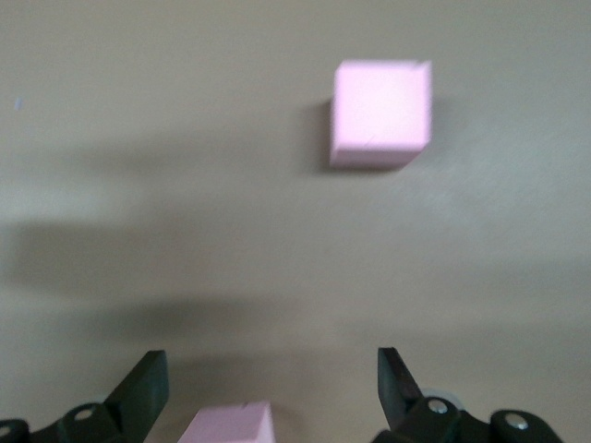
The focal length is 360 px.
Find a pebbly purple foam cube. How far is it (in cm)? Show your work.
Pixel: (382, 96)
Endpoints: (332, 112), (430, 115)
Span in pixels = sqrt((430 - 332)^2 + (115 - 112)^2) = 98 px
Physical span: about 6.9 cm
Depth = focal length * physical span / span in pixels = 360 * 6.9 / 98 = 25.3 cm
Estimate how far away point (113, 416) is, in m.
0.108
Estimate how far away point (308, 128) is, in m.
0.314
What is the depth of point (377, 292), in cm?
30.1
